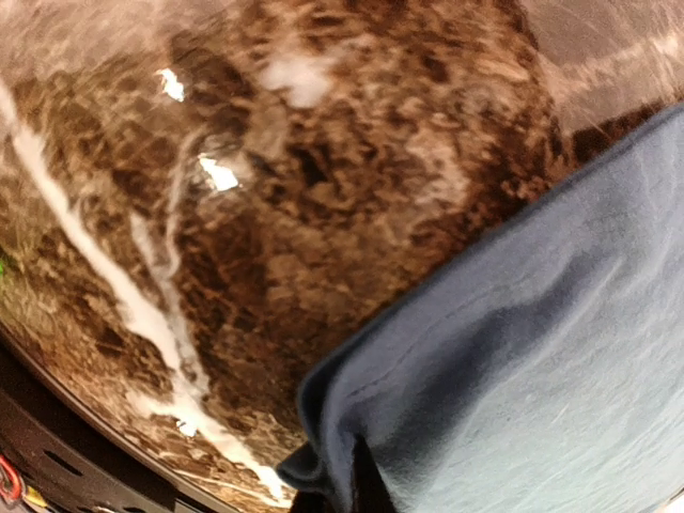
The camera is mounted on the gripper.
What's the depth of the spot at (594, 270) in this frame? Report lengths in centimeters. Approximately 6.5cm.
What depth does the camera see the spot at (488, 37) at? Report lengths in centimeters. About 4.4cm from the camera.
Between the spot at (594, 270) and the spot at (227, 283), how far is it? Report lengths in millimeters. The distance is about 75mm.
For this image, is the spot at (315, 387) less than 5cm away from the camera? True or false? False.
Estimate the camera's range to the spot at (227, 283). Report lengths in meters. Maybe 0.063m.
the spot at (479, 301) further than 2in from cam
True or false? True.
